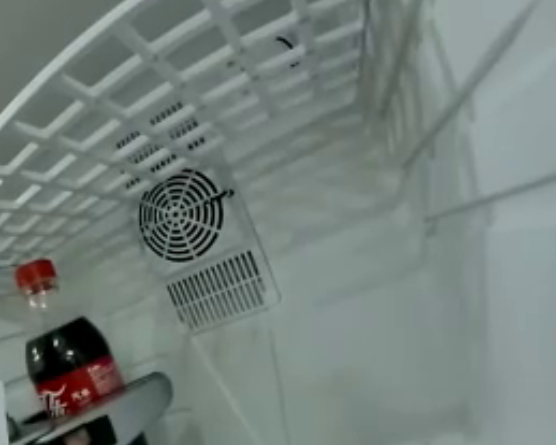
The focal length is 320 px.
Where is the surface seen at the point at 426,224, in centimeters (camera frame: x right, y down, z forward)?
(10.2, -0.2, 22.3)

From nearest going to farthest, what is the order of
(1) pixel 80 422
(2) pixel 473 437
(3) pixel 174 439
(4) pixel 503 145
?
(4) pixel 503 145
(1) pixel 80 422
(2) pixel 473 437
(3) pixel 174 439

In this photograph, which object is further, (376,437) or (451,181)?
(376,437)

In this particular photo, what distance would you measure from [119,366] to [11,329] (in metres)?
0.117

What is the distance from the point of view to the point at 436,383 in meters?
0.228

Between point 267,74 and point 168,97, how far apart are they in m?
0.060

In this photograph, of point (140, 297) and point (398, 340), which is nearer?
point (398, 340)

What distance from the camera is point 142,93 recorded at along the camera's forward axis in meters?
0.294

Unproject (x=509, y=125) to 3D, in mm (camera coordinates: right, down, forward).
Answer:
(73, -34, 98)

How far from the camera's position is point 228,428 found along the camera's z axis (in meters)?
0.264

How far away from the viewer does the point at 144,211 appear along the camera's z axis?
29.0cm

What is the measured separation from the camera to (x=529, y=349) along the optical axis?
0.376 feet

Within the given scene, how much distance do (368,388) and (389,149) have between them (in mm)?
188

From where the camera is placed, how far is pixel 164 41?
0.139 metres

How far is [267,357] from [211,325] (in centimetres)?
5.9

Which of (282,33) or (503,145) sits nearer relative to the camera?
(503,145)

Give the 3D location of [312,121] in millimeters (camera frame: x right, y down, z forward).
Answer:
(28, -81, 271)

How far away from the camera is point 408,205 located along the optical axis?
0.806 feet

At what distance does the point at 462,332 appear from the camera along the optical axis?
20.1 cm

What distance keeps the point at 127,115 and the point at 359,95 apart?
0.172 meters

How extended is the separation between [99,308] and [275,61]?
0.280m

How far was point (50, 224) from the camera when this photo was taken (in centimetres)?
24.3

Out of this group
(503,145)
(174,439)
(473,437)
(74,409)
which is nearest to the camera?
(503,145)
